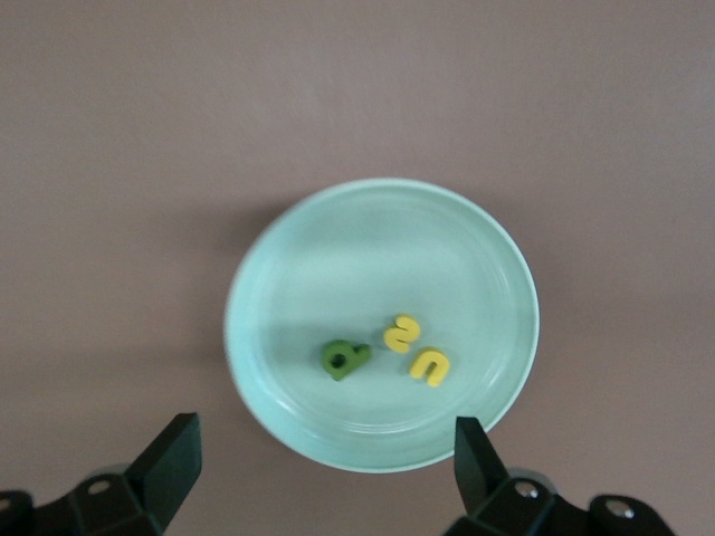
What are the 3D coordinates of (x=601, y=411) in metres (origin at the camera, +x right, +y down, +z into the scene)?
(0.180, 0.106, 0.320)

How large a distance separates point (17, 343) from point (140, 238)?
0.382ft

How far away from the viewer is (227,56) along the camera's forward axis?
0.835 ft

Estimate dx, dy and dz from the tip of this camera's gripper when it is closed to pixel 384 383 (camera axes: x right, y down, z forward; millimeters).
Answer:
(28, 20, 138)

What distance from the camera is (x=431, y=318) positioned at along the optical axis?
29.3cm

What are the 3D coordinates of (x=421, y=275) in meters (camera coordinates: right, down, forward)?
(0.040, 0.004, 0.285)

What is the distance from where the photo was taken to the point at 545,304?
0.979ft

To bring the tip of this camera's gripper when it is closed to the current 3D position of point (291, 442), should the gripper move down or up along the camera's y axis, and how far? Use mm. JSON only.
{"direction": "down", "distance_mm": 56}

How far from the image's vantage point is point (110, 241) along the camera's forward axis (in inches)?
10.94

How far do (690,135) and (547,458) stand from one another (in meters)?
0.246

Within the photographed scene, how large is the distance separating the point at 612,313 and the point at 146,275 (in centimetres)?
32.0

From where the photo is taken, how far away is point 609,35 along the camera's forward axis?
0.259 metres

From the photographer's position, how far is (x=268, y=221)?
27.8cm

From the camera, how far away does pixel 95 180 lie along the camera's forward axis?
10.57 inches

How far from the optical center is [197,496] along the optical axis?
12.82 inches

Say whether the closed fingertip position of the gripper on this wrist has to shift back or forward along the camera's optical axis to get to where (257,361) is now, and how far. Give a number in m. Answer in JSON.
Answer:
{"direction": "forward", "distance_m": 0.120}

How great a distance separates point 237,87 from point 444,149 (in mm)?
132

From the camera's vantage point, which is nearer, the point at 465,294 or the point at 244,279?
the point at 244,279

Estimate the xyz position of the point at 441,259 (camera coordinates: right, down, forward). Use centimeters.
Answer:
(5.3, -0.7, 28.2)

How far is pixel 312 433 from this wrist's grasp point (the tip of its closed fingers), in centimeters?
14.7

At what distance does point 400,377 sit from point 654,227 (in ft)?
0.655

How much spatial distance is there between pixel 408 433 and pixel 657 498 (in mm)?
214

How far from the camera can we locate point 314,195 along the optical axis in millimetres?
276

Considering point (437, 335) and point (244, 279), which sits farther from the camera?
point (437, 335)
